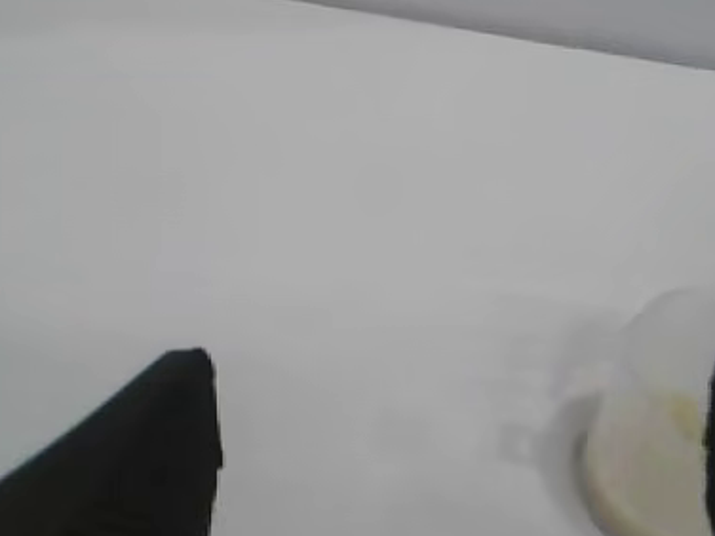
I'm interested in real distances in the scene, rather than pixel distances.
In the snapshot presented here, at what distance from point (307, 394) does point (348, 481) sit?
38 millimetres

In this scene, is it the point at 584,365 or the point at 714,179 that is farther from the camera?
the point at 714,179

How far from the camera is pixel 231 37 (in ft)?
1.63

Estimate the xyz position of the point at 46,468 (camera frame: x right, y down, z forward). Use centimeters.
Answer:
(-2.8, 1.8, 9.5)

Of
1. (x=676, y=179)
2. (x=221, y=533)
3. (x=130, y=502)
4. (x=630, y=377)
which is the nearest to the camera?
(x=130, y=502)

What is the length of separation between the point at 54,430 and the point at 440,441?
0.13 m

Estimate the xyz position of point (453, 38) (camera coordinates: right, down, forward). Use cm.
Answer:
(5.2, -12.5, 52.6)

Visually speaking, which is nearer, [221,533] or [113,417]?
[113,417]

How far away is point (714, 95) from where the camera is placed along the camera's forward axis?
52.7 centimetres

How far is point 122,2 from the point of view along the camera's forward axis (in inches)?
19.85

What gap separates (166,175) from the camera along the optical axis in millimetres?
428

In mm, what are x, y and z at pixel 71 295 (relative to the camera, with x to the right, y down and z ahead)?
(-105, 10, 380)

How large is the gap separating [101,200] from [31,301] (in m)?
0.06

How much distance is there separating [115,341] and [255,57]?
7.14 inches

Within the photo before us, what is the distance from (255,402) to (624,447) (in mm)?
134

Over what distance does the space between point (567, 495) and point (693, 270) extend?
0.452 feet

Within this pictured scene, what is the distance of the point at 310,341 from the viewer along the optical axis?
379 mm

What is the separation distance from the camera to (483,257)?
42.0 cm

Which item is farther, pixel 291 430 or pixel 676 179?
pixel 676 179

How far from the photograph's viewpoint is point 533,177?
45.9 centimetres

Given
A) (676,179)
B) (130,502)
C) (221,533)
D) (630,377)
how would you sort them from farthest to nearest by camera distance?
(676,179) → (630,377) → (221,533) → (130,502)

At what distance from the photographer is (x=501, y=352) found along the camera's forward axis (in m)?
0.39

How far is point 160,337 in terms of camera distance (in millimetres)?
373
